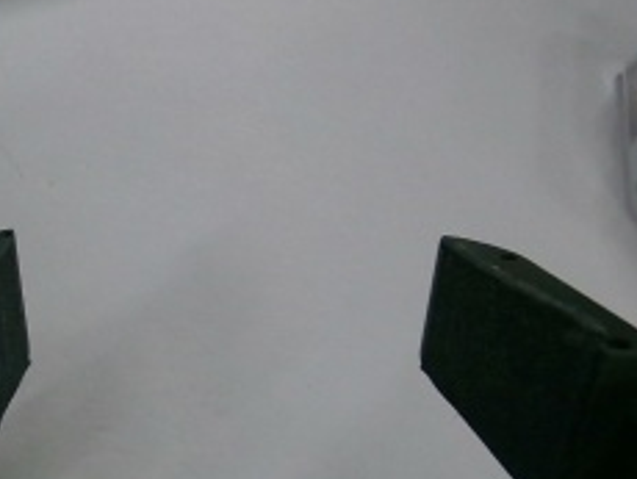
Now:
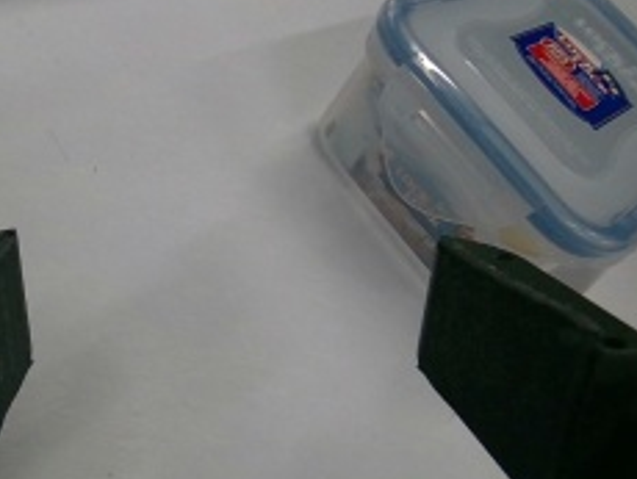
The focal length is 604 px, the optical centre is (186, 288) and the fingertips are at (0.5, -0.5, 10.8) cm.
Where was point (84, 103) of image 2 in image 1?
[43, 118]
